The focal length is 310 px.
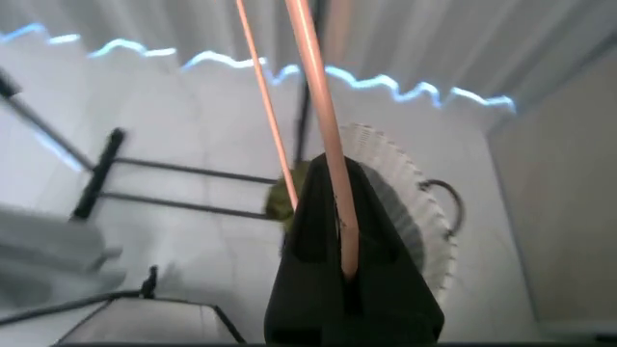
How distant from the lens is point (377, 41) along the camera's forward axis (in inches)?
49.67

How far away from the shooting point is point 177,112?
1.328 metres

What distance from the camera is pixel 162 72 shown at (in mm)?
1408

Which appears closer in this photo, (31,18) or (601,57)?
(601,57)

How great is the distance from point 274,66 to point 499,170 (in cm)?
107.8

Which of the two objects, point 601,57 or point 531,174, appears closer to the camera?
point 601,57

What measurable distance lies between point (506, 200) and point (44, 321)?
170.0cm

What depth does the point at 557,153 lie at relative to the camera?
109.8 centimetres

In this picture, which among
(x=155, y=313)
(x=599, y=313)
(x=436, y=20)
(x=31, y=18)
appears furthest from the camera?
(x=31, y=18)

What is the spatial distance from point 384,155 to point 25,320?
1192mm

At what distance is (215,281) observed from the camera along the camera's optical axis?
105.7 centimetres

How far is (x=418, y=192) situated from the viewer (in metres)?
0.792

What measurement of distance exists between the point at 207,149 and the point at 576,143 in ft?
4.352

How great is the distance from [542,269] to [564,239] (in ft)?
0.444

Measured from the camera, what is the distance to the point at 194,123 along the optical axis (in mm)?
1311

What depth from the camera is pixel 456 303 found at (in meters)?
1.092

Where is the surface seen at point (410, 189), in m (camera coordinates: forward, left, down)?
(0.828, -0.277, 0.041)

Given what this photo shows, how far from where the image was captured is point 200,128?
1.305m

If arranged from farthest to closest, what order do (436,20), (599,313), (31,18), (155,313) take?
(31,18)
(436,20)
(599,313)
(155,313)

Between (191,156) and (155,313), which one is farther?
(191,156)

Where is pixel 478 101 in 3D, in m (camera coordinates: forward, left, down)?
(1.501, -0.836, -0.350)

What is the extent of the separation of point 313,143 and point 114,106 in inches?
33.79

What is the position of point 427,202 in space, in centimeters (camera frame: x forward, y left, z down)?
(76.5, -29.8, 7.1)
